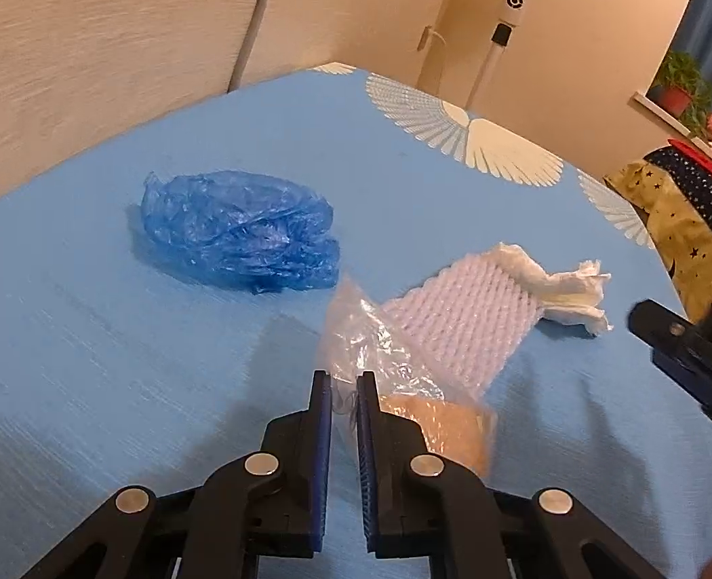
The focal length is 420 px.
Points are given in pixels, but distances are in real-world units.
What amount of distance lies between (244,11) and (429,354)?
0.968ft

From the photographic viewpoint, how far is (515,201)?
358mm

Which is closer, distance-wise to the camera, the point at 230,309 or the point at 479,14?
the point at 230,309

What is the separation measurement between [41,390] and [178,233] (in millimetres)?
92

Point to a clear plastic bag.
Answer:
(369, 343)

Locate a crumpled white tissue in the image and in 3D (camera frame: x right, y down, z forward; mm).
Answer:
[561,284], at (118, -3, 219)

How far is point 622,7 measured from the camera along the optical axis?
37.89 inches

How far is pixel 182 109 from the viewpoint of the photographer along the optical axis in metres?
0.27

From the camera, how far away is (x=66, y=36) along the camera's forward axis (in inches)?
5.61

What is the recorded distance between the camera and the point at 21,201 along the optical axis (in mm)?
162

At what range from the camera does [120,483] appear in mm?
107

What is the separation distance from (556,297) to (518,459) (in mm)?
101

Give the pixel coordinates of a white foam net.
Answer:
[457,318]

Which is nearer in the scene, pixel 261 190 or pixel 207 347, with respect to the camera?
pixel 207 347

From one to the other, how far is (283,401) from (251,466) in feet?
0.26

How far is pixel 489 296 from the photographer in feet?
0.72

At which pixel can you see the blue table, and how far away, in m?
(40, 326), 0.131 m

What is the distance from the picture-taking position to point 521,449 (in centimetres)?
16.7

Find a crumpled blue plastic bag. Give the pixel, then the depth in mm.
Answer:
[236,234], 186 mm

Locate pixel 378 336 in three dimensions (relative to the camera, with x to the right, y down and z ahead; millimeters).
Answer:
(9, 19, 169)

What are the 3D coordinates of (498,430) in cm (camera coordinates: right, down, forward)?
(6.3, 6.2, 17.0)

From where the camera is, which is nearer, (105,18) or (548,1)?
(105,18)
